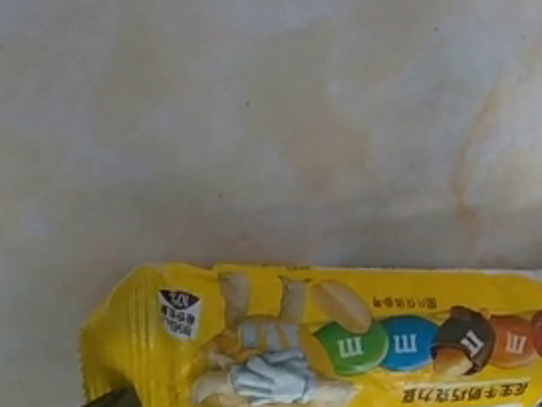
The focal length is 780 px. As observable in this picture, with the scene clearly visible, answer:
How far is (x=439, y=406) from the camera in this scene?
0.450 feet

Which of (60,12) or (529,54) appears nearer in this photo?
(60,12)

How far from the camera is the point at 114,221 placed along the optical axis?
13.4cm

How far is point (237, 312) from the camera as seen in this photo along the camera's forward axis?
130 millimetres

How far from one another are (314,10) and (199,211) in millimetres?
39

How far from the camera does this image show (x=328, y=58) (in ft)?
0.437

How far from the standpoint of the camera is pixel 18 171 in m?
0.127

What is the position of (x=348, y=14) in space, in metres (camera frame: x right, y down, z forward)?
(0.013, -0.031, 0.131)

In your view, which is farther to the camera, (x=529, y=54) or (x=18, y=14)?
(x=529, y=54)

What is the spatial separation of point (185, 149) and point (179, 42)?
0.69 inches

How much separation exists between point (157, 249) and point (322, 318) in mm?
31

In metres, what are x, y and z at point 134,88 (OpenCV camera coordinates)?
(-0.021, -0.017, 0.126)

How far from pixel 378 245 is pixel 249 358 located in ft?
0.127

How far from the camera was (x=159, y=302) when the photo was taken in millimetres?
129

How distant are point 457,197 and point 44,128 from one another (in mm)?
77

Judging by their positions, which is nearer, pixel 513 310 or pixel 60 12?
pixel 60 12

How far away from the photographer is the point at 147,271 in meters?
0.135

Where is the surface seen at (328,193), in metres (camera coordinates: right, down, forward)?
(0.011, -0.002, 0.144)

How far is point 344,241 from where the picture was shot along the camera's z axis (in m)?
0.149

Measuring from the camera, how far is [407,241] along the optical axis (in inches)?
6.06

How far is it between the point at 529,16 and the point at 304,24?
43 millimetres
